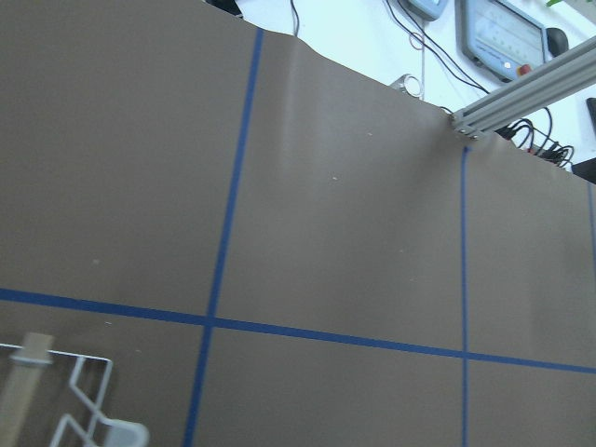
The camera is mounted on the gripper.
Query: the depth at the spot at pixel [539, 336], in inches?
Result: 32.3 in
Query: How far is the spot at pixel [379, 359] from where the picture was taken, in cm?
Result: 59.8 cm
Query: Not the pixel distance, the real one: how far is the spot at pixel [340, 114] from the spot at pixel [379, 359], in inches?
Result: 14.1 in
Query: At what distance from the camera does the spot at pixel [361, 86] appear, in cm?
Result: 68.1 cm
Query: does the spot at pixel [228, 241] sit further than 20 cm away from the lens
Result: yes
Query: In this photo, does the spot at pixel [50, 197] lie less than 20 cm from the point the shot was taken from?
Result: no
